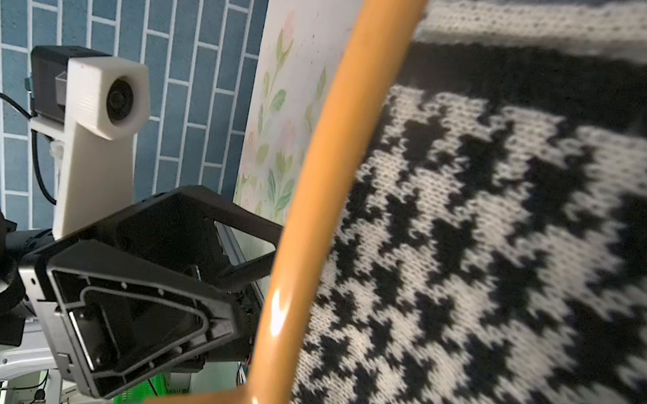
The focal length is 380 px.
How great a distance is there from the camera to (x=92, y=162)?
154 millimetres

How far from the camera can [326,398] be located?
20.3cm

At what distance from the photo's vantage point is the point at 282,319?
0.195 ft

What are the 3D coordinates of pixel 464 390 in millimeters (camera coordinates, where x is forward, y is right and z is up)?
(157, 51, -66)

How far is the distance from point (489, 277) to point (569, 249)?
0.027 metres

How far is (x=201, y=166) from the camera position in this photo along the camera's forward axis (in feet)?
2.180

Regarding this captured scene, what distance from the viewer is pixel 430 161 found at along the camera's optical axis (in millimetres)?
176

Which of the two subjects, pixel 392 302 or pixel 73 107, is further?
pixel 392 302

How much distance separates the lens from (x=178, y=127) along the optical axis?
2.048ft

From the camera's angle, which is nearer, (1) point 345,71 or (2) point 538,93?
(1) point 345,71

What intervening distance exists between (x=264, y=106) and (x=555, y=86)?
42.4 centimetres

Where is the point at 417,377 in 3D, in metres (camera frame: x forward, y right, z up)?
(0.171, 0.037, -0.069)

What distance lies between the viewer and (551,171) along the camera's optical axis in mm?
143

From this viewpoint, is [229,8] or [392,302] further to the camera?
[229,8]

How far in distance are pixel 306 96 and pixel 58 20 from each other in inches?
15.90

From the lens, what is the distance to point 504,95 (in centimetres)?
15.8
